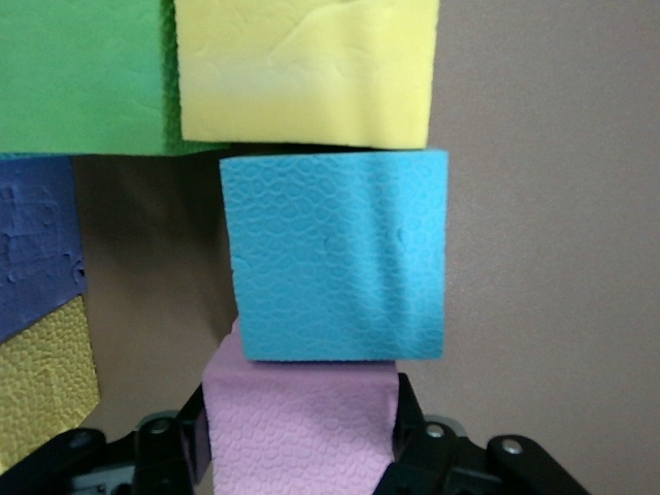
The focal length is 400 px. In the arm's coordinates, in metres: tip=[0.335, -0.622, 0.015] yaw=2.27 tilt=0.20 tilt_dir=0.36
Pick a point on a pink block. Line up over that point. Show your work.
Pink block: at (299, 438)
Spot straight below the gripper: (308, 403)
Gap right in the image ≈ 0.002 m
Gap up in the image ≈ 0.014 m (as if seen from straight overhead; perspective puts the point's pixel below the landing spot)
Image right, in the arm's axes = (cos(yaw), sin(yaw)) = (cos(2.27), sin(2.27)) = (-0.644, 0.765)
Image up, in the arm's axes = (-sin(yaw), cos(yaw)) = (-0.765, -0.644)
Move = gap right × image right + gap up × image up = 0.002 × (-0.644, 0.765) + 0.014 × (-0.765, -0.644) = (-0.012, -0.007) m
Target = tip + move = (0.335, -0.622) + (-0.012, -0.007) = (0.323, -0.629) m
Length of the move = √((-0.012)² + (-0.007)²) = 0.014 m
Already lined up (within 0.02 m)? 0.014 < 0.02, so yes
